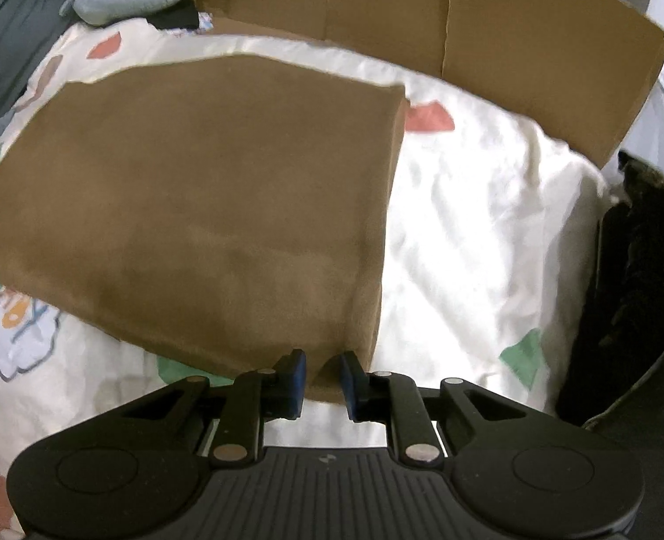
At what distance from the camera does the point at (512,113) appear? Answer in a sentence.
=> The range from the camera to the point at (512,113) is 31.5 cm.
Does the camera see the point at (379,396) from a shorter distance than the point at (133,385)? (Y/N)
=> Y
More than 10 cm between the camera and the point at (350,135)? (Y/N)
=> Y
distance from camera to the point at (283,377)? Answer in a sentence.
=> The estimated depth of the point at (283,377) from the camera is 9.6 cm.
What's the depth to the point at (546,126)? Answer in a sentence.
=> The photo places the point at (546,126) at a depth of 30.4 cm.
